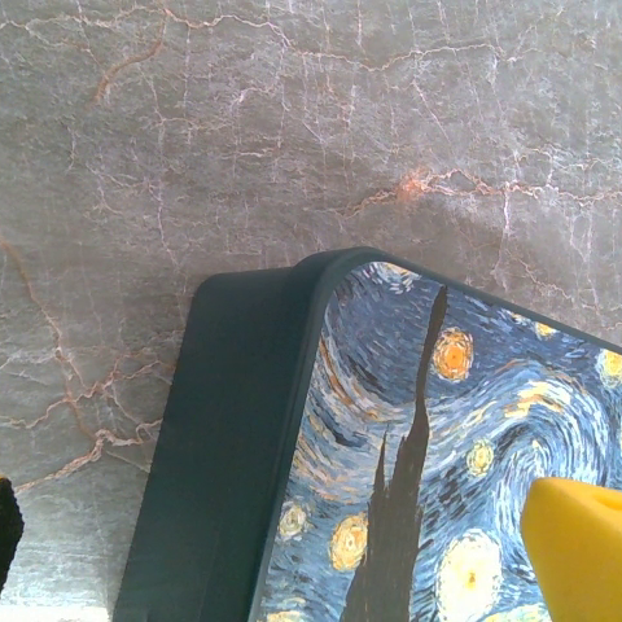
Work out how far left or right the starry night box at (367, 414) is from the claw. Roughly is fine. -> Right by 2 cm
